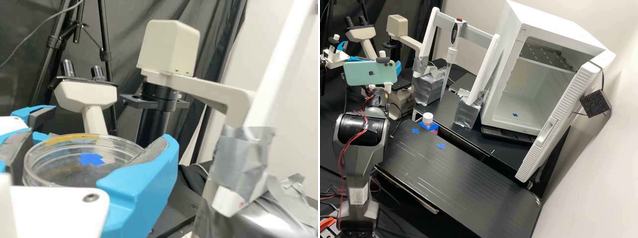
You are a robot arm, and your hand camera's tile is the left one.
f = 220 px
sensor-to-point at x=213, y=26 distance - 44.3in
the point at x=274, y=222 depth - 8.5in
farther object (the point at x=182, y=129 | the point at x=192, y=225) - The point at x=182, y=129
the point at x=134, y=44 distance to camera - 36.2in
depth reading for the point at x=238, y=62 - 42.5in
